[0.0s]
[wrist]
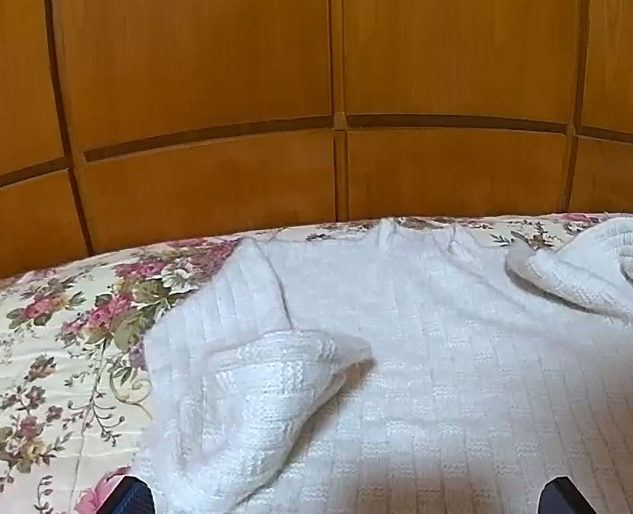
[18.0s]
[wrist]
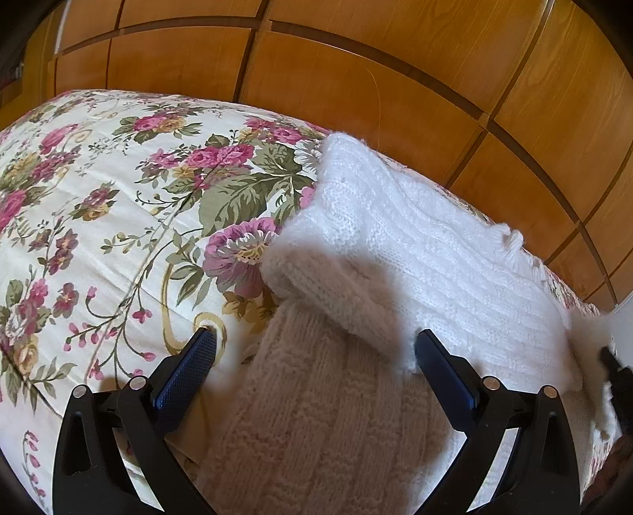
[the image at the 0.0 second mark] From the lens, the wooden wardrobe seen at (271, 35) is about 0.593 meters away.
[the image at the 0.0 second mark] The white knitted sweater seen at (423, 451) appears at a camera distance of 0.261 meters.
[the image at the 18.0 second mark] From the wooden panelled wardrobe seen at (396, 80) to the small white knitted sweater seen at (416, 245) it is 0.300 meters.
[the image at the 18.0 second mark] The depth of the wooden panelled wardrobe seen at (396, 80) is 0.274 meters.
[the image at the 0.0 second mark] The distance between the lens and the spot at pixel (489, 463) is 0.247 meters.
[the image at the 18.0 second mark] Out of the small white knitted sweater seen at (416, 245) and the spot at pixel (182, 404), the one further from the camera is the small white knitted sweater seen at (416, 245).
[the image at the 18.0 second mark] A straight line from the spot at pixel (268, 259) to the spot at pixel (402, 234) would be 0.086 meters long.
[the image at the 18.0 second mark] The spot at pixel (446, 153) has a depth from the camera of 0.337 meters.
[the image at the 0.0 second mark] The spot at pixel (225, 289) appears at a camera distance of 0.428 meters.
